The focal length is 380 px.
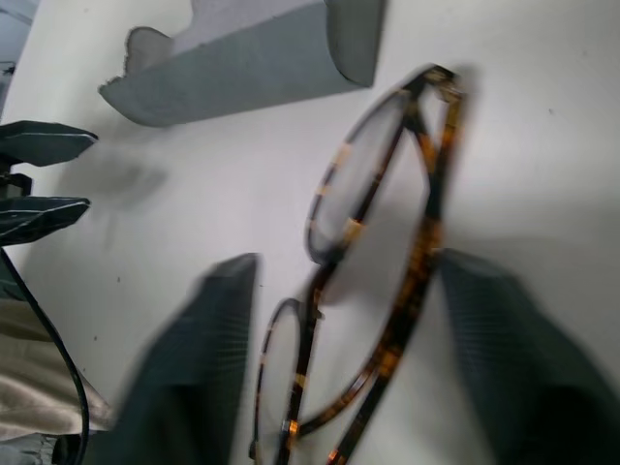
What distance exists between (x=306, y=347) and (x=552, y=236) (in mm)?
74

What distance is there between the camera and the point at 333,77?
0.129 meters

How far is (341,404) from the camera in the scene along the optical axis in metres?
0.112

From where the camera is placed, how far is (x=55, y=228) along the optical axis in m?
0.183

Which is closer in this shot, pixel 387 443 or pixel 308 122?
pixel 387 443

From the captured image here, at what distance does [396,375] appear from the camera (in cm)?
10.2

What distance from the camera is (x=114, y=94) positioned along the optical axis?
7.92 inches

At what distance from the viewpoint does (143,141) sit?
9.13 inches

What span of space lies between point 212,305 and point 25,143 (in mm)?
185

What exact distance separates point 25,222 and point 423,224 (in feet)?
0.571

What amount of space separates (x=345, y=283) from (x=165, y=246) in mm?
112

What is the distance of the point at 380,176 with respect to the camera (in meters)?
0.116

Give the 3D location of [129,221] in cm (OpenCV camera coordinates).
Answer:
(-10.3, -0.6, 22.4)

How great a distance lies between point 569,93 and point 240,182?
0.118m

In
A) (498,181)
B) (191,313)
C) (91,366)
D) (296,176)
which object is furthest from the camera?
(91,366)

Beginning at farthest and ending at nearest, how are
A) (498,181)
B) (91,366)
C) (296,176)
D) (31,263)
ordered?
(31,263) → (91,366) → (296,176) → (498,181)

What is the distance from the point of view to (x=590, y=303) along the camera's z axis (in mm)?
80

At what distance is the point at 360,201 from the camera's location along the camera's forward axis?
0.121 m

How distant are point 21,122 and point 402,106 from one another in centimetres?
19.7

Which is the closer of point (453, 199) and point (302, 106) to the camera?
point (453, 199)

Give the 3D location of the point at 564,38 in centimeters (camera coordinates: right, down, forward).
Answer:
(6.5, -4.8, 9.5)

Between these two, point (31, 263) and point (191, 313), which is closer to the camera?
point (191, 313)

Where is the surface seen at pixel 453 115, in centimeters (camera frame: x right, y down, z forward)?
(4.2, -3.3, 10.8)
